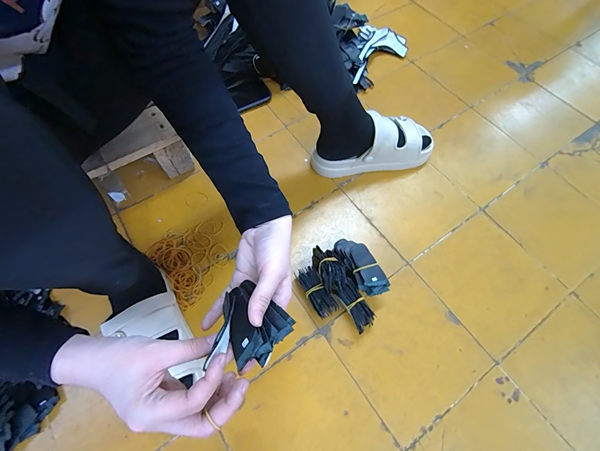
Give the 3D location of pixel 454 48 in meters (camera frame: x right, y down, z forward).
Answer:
(0.409, -0.469, 0.793)

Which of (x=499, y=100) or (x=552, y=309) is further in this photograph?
(x=499, y=100)

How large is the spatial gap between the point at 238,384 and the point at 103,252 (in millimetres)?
187

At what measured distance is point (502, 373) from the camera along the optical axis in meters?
0.463

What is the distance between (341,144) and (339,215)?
0.135 metres

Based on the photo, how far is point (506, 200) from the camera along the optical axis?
1.962ft

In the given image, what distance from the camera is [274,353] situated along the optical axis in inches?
18.50

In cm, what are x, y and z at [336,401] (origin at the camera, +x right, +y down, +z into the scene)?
(5.4, 26.3, 44.8)

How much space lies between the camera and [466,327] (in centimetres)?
49.4

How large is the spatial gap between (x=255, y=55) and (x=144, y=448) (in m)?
0.764

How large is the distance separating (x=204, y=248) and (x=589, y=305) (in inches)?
26.50

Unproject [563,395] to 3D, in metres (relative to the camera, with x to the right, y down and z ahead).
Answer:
(0.396, 0.256, 0.450)

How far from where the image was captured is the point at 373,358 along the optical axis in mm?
472

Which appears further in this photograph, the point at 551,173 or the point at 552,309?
the point at 551,173

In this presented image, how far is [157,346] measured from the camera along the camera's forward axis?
25.6 centimetres

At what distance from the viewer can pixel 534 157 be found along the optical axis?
2.073 feet

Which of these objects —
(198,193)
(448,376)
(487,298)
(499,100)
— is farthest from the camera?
(499,100)

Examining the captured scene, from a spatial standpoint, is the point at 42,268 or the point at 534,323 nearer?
the point at 42,268

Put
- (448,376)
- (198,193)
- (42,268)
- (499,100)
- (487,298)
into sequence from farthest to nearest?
(499,100) → (198,193) → (487,298) → (448,376) → (42,268)

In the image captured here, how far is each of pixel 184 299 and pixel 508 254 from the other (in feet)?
1.919

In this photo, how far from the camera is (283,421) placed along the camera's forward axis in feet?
1.431

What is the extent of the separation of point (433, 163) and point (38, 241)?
647 millimetres

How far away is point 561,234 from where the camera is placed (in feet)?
1.815
